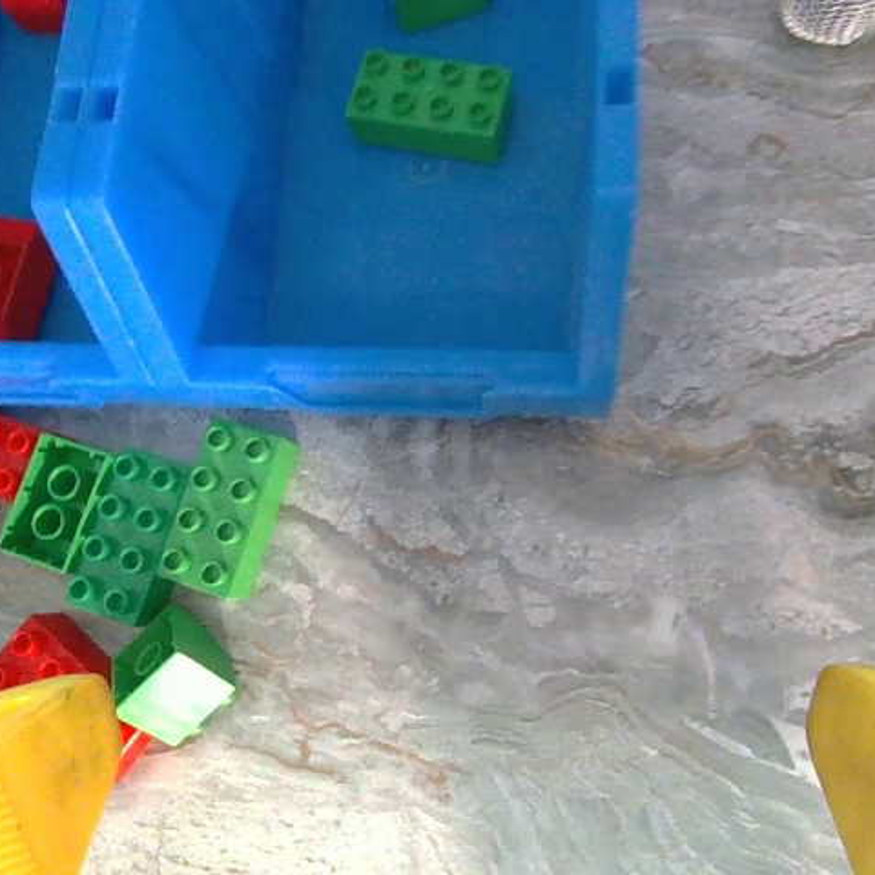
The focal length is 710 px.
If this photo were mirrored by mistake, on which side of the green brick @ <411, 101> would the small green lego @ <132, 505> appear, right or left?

right

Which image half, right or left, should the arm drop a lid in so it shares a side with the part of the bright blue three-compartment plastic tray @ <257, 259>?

left

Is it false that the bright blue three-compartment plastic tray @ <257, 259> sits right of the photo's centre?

yes

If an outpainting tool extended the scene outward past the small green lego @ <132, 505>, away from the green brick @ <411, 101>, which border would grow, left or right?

left

